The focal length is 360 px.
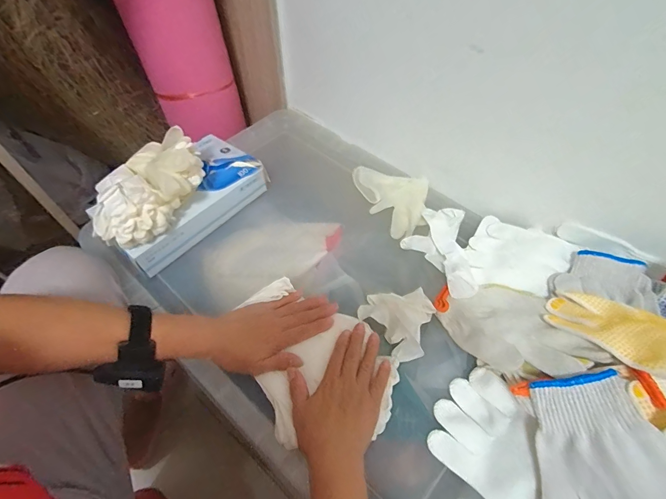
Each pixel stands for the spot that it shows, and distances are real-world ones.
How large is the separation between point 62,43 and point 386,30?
58.2 cm

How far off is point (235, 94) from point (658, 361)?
82.4 centimetres

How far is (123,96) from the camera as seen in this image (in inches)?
30.21

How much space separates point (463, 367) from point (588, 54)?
2.231 ft

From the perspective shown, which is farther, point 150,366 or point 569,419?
point 150,366

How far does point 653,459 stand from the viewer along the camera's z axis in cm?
28.9

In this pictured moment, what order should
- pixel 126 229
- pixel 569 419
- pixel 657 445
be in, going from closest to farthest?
1. pixel 657 445
2. pixel 569 419
3. pixel 126 229

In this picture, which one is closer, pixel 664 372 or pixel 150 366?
pixel 664 372

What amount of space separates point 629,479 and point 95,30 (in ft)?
3.217

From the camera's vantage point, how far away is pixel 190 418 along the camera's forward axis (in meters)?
0.765

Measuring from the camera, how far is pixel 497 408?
16.41 inches

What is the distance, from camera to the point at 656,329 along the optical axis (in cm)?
35.7

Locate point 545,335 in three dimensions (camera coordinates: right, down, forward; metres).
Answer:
(0.251, 0.103, 0.416)

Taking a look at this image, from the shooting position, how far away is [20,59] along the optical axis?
0.622 metres

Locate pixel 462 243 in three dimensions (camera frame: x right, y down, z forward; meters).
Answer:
(0.214, -0.009, 0.587)

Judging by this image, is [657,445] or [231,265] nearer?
[657,445]

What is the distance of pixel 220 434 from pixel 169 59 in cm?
76.9

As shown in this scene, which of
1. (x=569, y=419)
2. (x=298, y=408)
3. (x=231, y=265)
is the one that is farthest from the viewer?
(x=231, y=265)

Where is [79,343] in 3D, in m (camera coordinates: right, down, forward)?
(-0.245, 0.091, 0.349)

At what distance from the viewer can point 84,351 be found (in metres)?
0.356

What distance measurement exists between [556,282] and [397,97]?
55.1 centimetres

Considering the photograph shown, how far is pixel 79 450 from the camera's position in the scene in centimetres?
43.8

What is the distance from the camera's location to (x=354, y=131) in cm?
87.1
